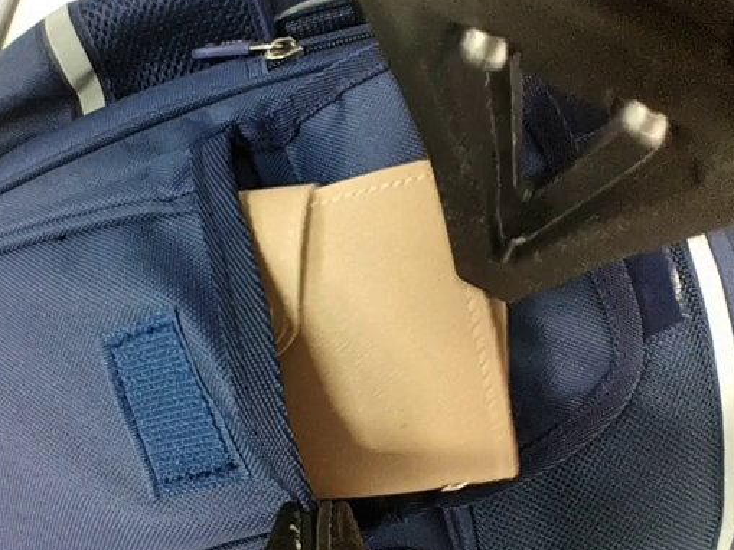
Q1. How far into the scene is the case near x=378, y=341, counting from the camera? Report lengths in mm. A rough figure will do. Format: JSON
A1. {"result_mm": 112}

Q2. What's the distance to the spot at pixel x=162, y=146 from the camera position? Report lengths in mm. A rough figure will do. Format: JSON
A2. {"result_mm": 126}

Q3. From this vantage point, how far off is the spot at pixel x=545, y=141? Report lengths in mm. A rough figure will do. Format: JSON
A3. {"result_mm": 129}

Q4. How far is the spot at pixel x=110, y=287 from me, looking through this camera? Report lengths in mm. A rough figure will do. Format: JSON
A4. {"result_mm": 111}

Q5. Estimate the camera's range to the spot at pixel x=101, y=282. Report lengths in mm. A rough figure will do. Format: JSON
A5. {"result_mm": 111}

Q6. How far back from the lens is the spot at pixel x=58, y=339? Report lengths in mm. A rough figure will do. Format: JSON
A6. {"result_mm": 110}

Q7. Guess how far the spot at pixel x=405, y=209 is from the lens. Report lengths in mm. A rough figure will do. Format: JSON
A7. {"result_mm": 111}

